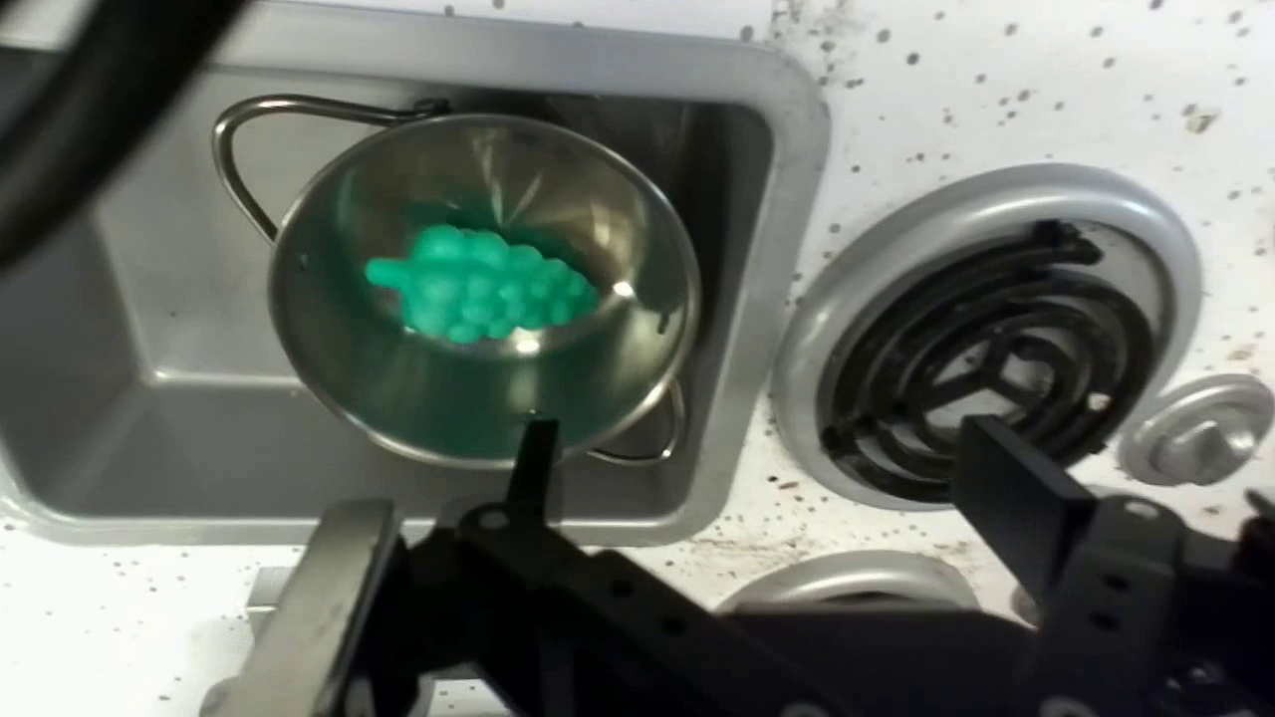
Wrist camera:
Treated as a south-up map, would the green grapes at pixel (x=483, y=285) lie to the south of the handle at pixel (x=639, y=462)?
Yes.
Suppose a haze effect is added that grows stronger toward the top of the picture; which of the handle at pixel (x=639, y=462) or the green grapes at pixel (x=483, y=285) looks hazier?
The green grapes.
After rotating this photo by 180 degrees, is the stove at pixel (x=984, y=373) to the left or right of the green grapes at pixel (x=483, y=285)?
Left.
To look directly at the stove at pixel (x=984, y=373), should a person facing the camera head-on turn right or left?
Left.
